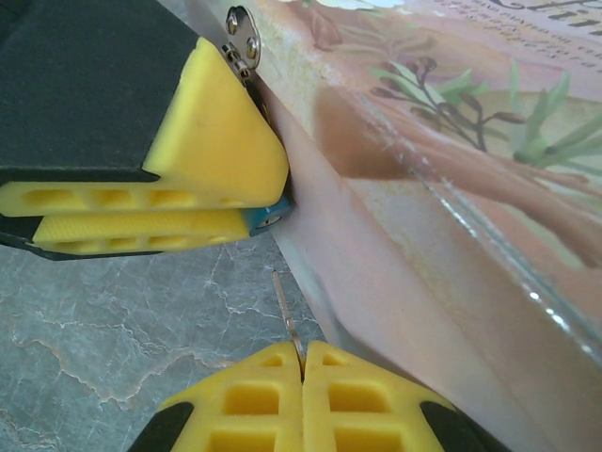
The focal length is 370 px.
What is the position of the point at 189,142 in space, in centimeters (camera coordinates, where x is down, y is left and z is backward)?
(-1.6, 2.3, -7.5)

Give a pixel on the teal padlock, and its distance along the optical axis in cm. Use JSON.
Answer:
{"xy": [267, 217], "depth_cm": 10.6}

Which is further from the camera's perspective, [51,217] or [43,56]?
[51,217]

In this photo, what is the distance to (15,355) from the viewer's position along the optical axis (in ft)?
0.794

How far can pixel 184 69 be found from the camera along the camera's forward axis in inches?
3.10

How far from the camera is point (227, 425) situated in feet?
0.193

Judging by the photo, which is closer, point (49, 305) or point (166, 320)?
point (166, 320)

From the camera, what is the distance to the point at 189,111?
7.5 cm

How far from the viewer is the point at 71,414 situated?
0.683 feet

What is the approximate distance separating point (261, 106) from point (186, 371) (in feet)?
0.519

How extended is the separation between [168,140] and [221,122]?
0.014 metres

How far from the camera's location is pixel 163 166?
0.231ft

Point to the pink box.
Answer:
(442, 198)

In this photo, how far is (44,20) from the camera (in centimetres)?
7.1

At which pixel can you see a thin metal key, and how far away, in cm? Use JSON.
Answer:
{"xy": [284, 311], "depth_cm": 19.8}

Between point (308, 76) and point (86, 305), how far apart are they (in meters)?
0.243

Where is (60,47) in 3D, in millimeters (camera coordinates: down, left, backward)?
(-34, 47, -70)

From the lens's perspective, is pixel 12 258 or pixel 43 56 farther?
pixel 12 258

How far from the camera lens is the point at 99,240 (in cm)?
10.6

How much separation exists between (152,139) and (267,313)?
0.491 ft
